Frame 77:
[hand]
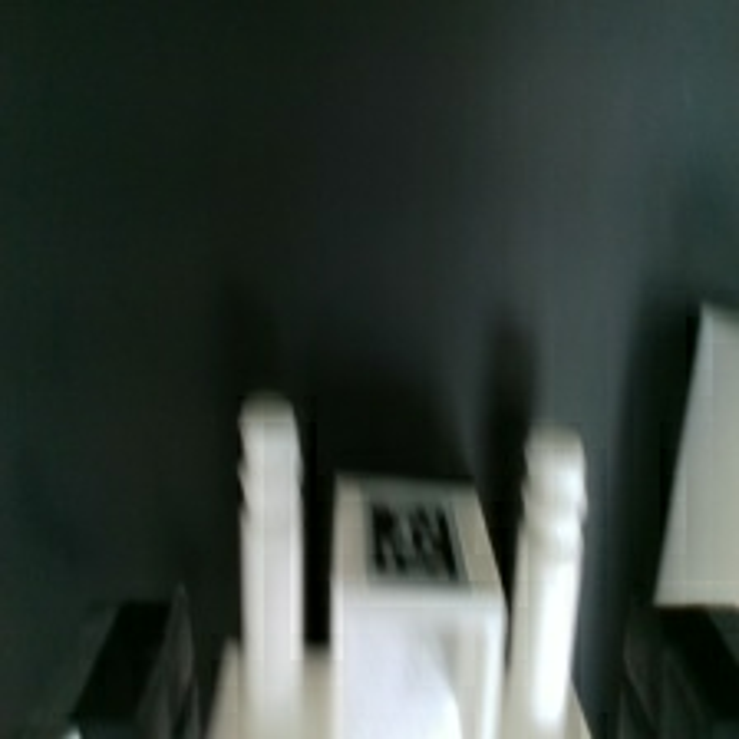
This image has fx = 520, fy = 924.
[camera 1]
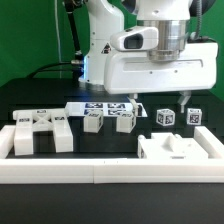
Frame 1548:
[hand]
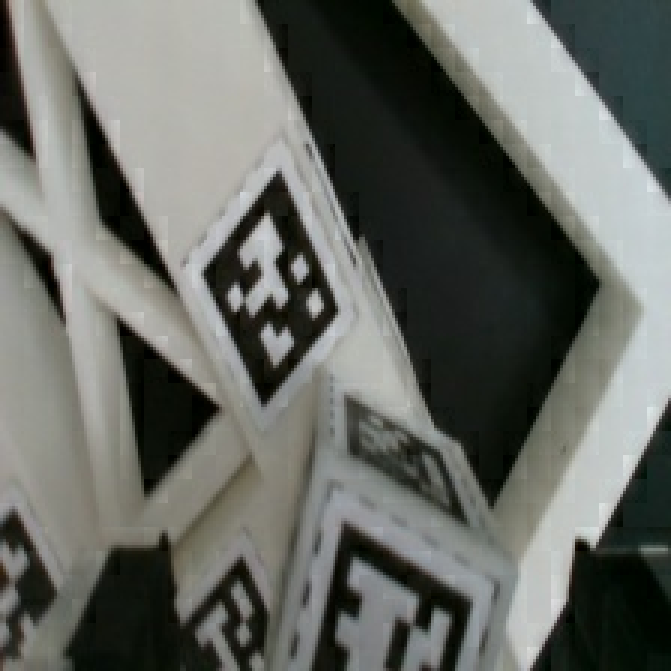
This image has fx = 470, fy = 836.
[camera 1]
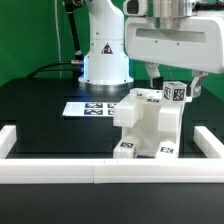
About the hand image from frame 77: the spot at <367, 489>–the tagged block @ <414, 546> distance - 18 mm
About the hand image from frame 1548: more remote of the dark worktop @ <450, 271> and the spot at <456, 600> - The dark worktop @ <450, 271>
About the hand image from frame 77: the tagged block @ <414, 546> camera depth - 131 mm
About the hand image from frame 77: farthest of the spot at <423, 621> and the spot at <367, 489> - The spot at <367, 489>
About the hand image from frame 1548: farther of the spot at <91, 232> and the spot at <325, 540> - The spot at <91, 232>
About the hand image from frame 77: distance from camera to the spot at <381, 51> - 126 mm
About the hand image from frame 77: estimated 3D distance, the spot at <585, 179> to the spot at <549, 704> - 76 mm
